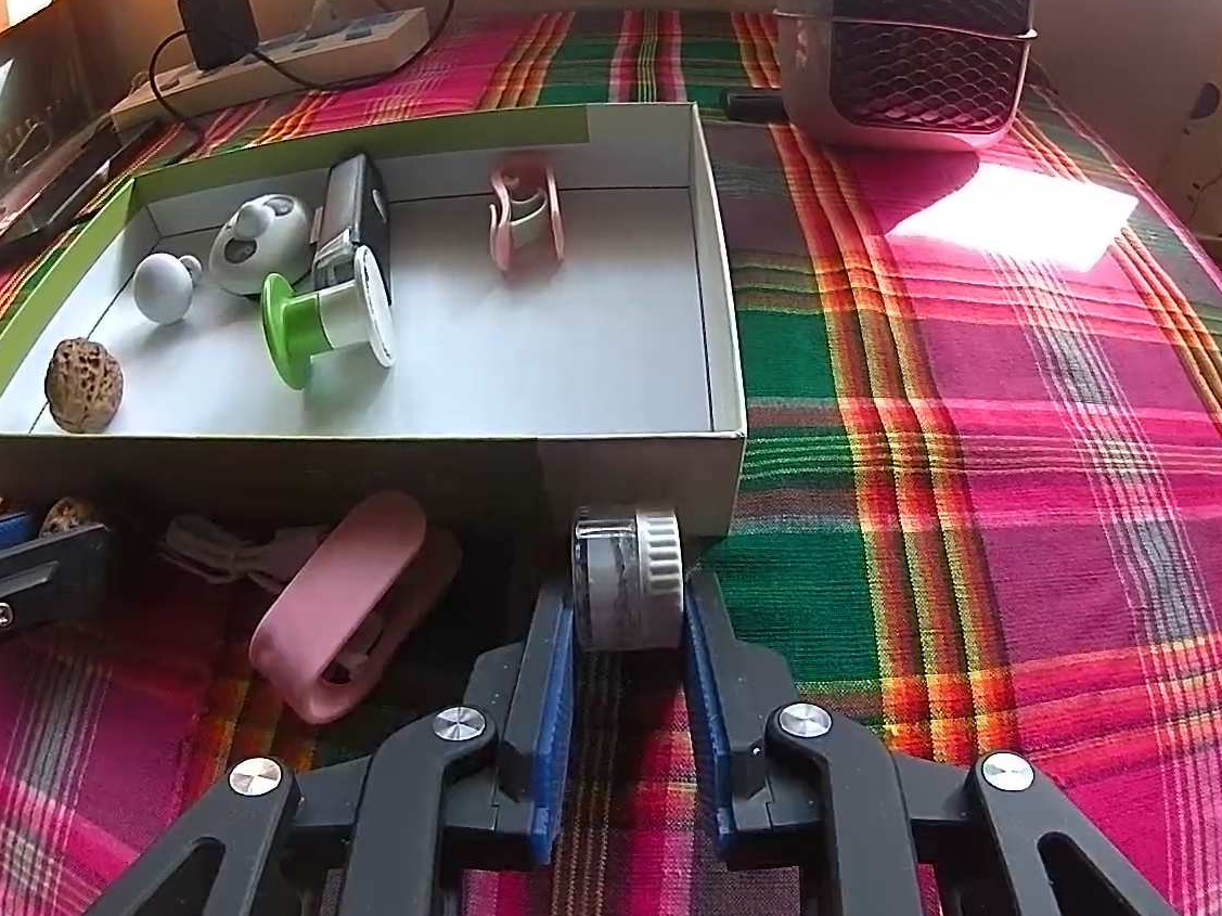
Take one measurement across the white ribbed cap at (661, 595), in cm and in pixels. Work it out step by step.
Real size: about 2.4 cm
Edges: (657, 511), (665, 647)
Size in pixels = sqrt((665 - 657)^2 + (647 - 511)^2) = 136 px
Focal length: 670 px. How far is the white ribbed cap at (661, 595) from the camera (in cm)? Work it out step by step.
Depth = focal length * real size / size in pixels = 670 * 2.4 / 136 = 11.8 cm
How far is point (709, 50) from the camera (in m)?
0.36
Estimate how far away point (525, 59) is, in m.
0.36
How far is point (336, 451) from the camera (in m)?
0.12
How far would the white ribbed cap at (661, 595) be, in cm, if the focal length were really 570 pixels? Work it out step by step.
Depth = focal length * real size / size in pixels = 570 * 2.4 / 136 = 10.1 cm
